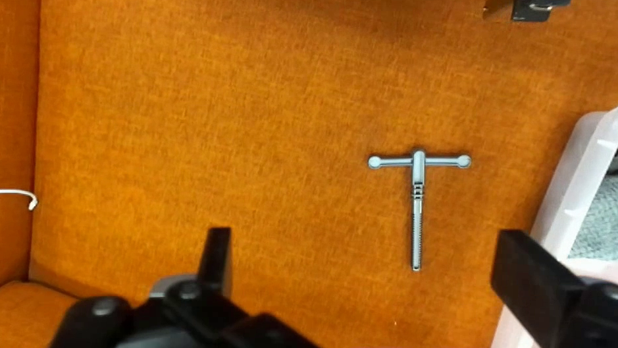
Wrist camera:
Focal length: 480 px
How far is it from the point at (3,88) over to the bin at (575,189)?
distance from the point at (3,88) to the bin at (575,189) is roughly 643 mm
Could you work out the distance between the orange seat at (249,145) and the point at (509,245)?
From the orange seat at (249,145) to the point at (509,245) it is 465 mm.
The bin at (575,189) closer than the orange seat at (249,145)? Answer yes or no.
Yes
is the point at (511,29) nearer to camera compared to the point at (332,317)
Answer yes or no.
Yes
